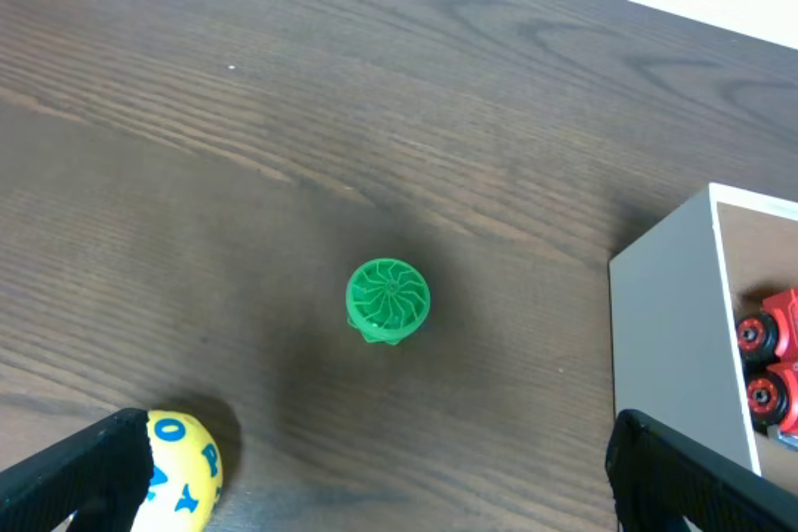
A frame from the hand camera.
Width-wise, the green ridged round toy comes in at 0.05 metres.
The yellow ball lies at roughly 0.21 metres from the camera.
